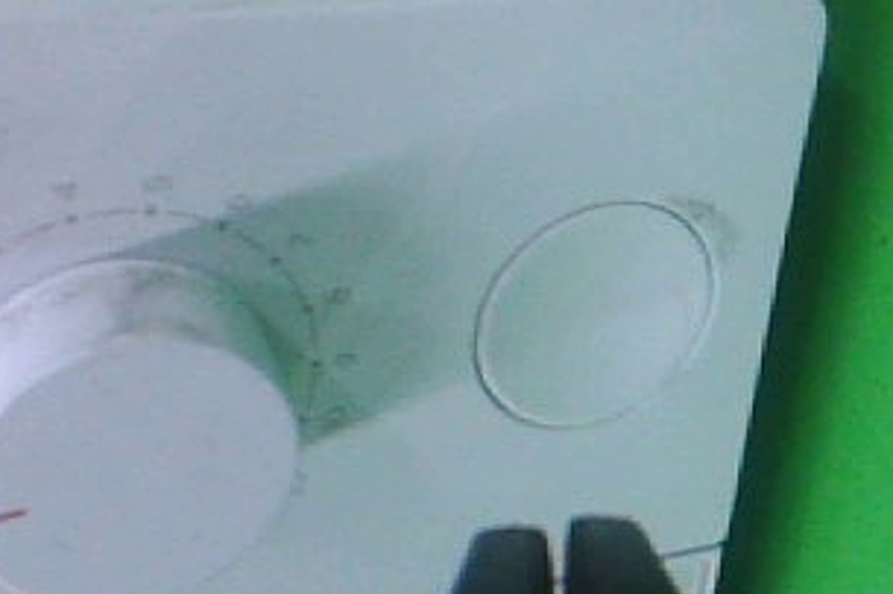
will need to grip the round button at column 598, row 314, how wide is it about 3.4 centimeters
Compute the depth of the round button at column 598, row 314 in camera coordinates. about 19.0 centimeters
